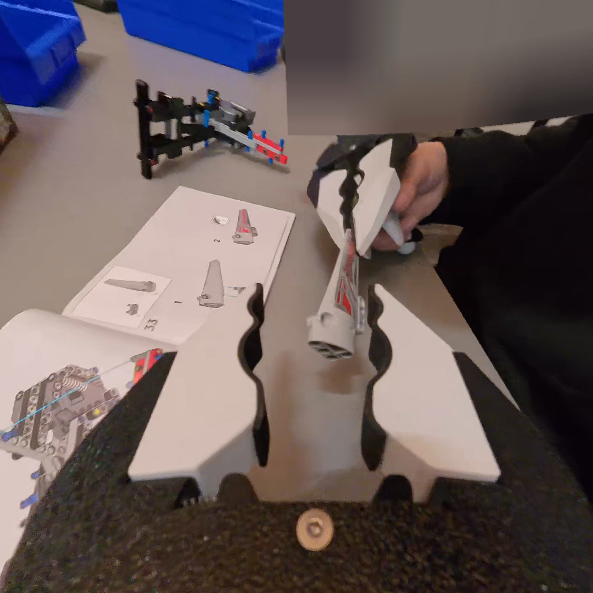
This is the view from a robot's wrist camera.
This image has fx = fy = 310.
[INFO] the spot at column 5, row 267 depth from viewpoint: 24.5 cm
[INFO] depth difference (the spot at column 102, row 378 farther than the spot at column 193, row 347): 7.6 cm
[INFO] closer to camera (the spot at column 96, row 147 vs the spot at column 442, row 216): the spot at column 442, row 216
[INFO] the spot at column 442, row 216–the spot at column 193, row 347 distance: 31.0 cm
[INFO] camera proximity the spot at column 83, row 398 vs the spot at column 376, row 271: the spot at column 83, row 398
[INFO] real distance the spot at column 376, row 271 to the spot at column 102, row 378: 23.9 cm
